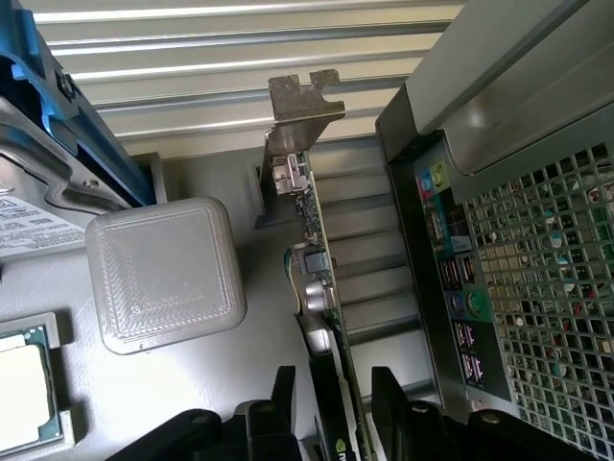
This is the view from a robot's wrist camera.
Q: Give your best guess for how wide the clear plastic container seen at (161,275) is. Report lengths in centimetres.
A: 2.8
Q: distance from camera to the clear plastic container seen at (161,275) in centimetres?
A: 7.4
